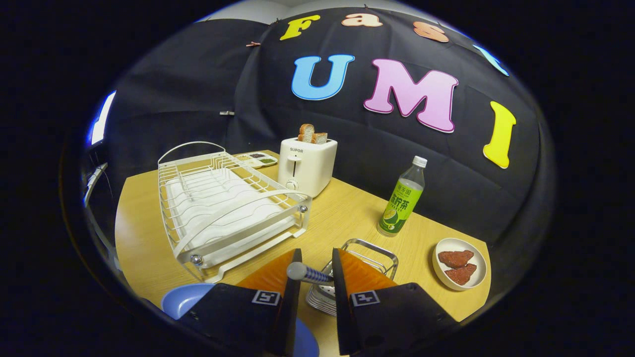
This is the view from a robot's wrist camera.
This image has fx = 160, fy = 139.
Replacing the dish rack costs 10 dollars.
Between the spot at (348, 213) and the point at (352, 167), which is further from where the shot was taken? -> The point at (352, 167)
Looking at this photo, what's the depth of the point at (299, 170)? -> About 38.4 centimeters
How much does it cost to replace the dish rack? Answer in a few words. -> 10 dollars
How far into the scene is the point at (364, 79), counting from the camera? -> About 46.6 centimeters
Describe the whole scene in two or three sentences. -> A light wooden table stands in front of a black backdrop decorated with large colourful letters. On it are a white wire dish rack, a white toaster with bread sticking out, a green-labelled bottle and a pale bowl holding reddish-brown pieces of food. The two jaws of a gripper, with orange inner parts, reach in from the bottom of the view.
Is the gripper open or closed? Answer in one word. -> Open
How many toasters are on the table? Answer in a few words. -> One toaster
